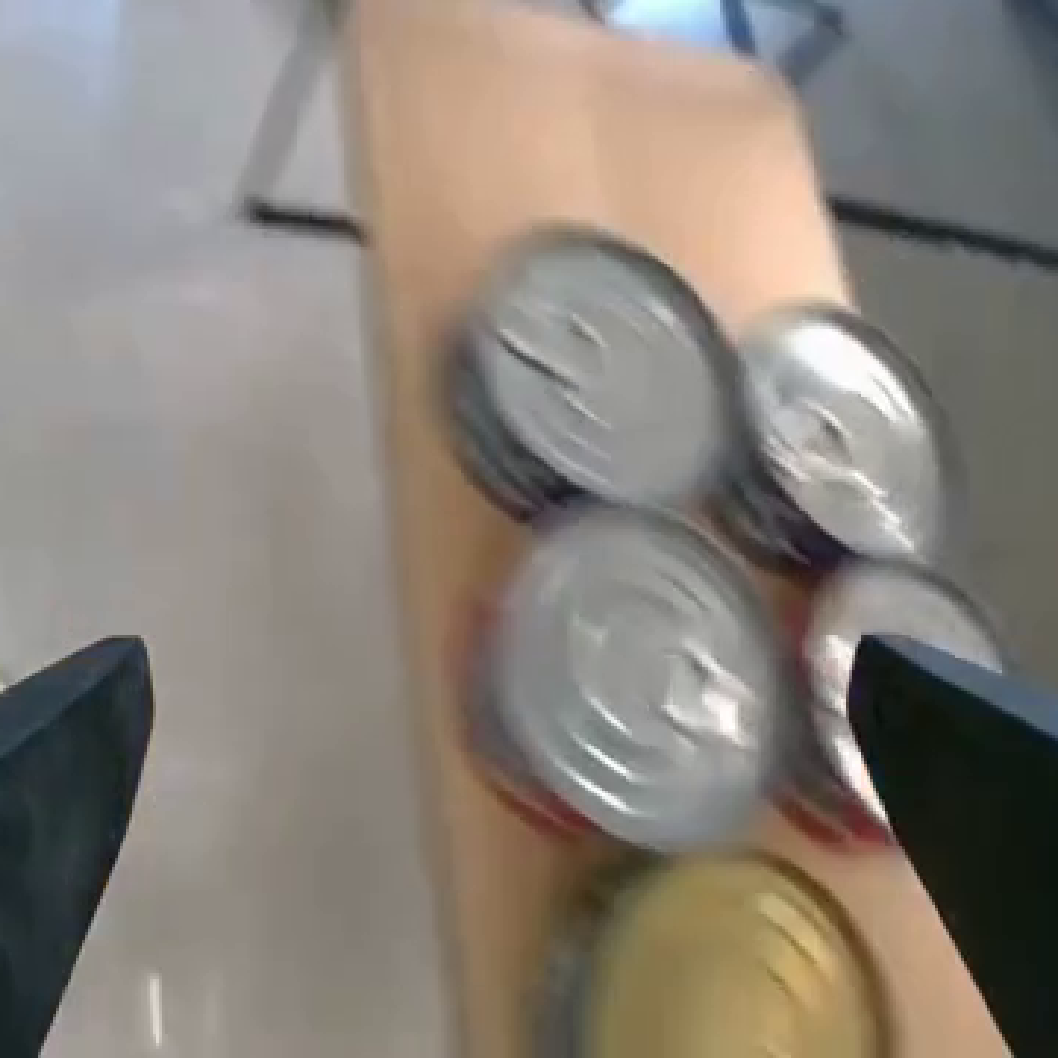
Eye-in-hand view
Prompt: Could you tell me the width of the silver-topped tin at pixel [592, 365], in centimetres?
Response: 8.7 centimetres.

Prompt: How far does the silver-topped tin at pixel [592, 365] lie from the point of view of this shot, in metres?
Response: 0.268 metres.

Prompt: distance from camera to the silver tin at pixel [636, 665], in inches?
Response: 9.4 inches.

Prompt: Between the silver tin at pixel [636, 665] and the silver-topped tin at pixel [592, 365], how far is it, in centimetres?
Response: 8.5 centimetres.

